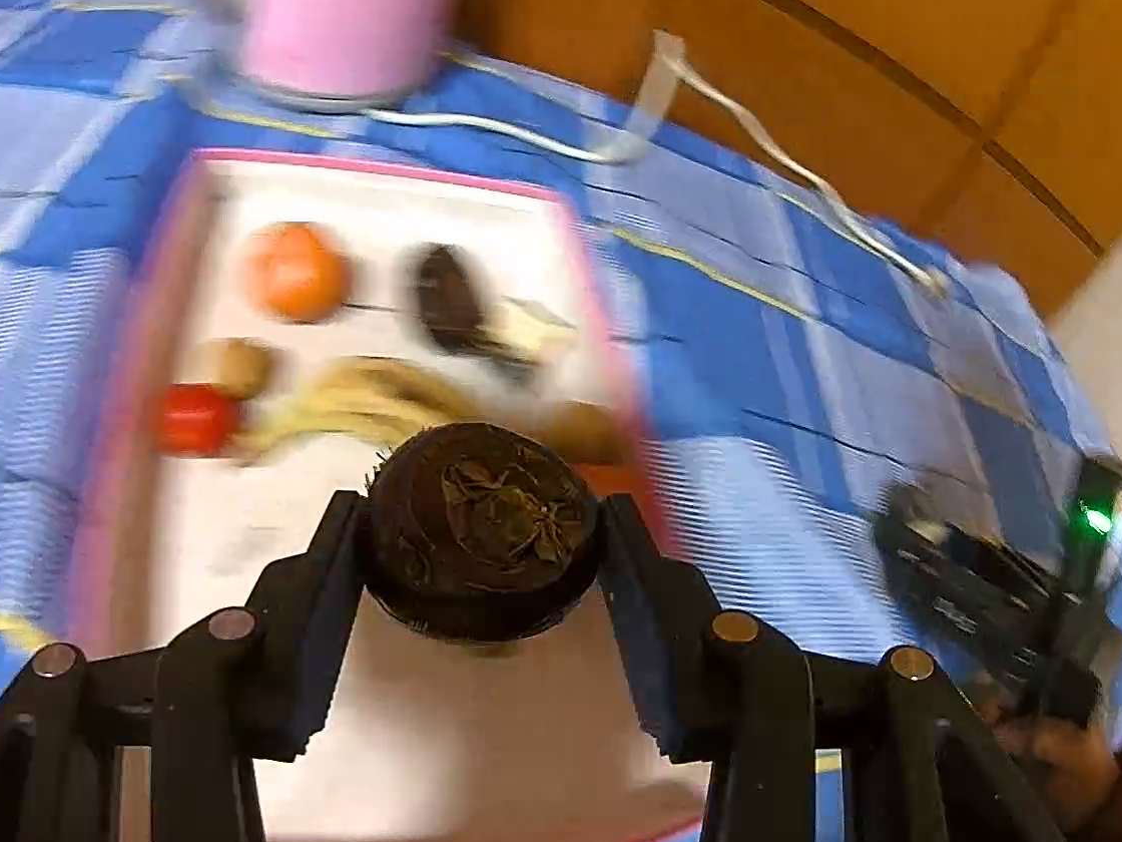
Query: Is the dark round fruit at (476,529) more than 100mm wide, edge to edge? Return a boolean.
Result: false
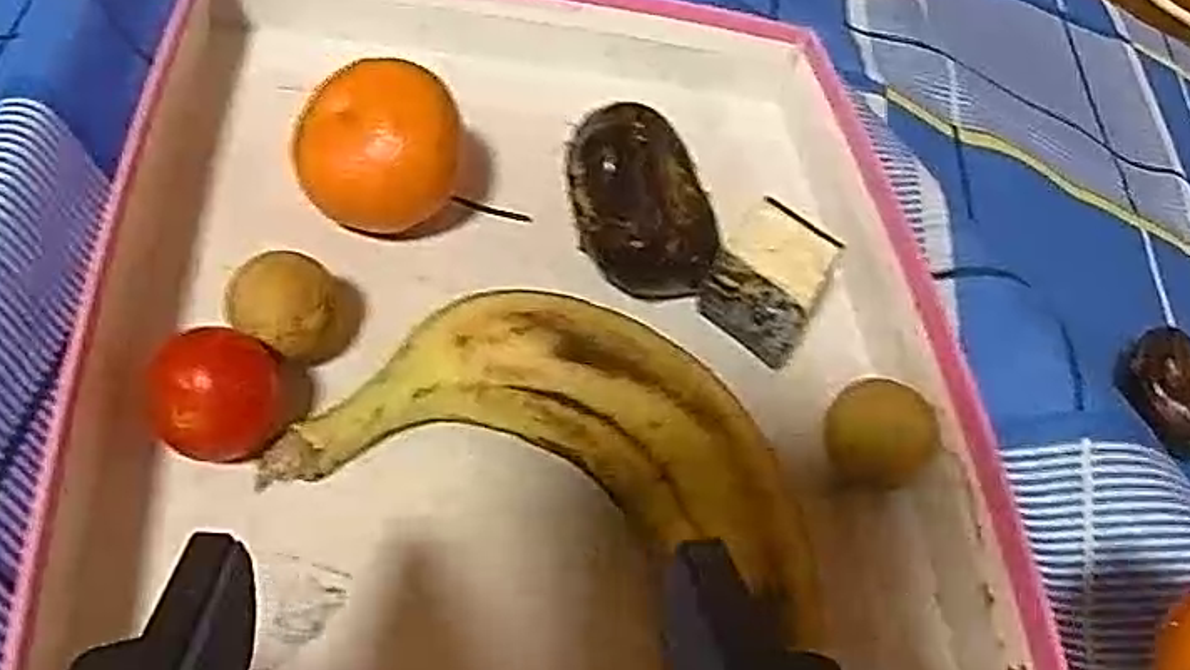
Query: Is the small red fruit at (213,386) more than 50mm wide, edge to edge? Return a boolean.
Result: false
